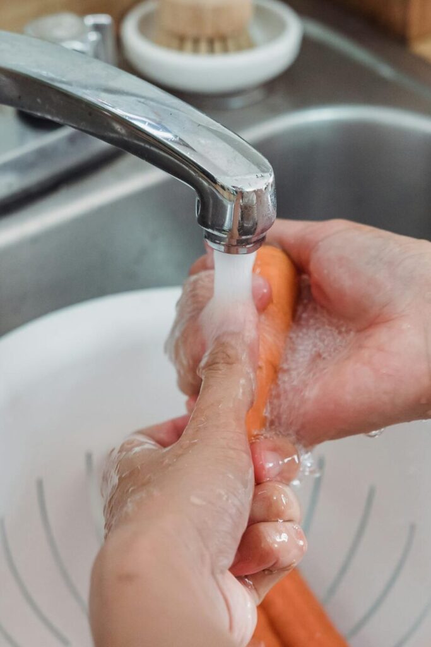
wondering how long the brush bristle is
5.5 centimeters

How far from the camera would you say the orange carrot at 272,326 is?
48.1 centimeters

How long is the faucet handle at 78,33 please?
4.7 centimeters

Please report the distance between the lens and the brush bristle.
60.3 centimeters

